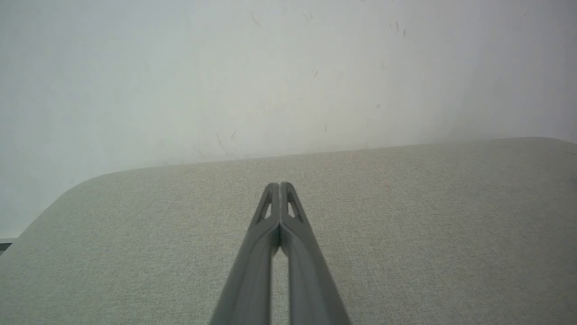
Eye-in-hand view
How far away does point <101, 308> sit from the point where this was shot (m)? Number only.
0.208
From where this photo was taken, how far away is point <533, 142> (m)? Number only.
0.440
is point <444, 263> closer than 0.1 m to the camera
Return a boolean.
false
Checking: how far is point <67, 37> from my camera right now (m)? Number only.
0.406
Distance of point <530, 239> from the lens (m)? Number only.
0.238
